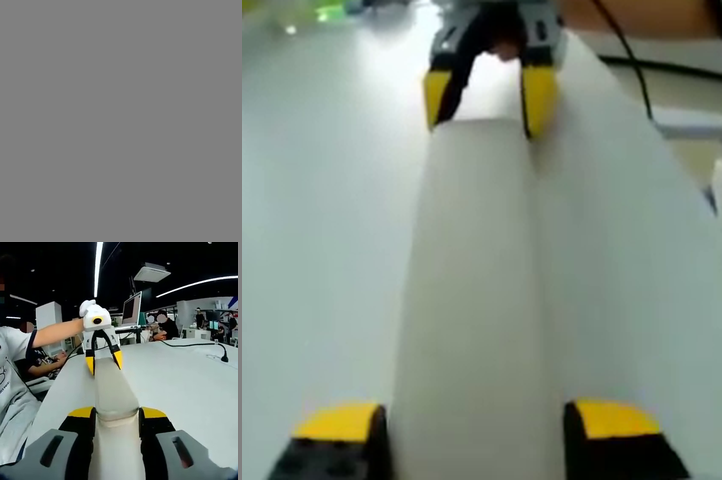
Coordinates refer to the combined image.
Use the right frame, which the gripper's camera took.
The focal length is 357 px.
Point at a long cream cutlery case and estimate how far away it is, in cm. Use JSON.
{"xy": [477, 356], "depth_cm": 11.2}
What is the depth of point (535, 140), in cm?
24.6
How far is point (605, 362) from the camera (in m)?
0.142
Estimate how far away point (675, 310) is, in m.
0.155
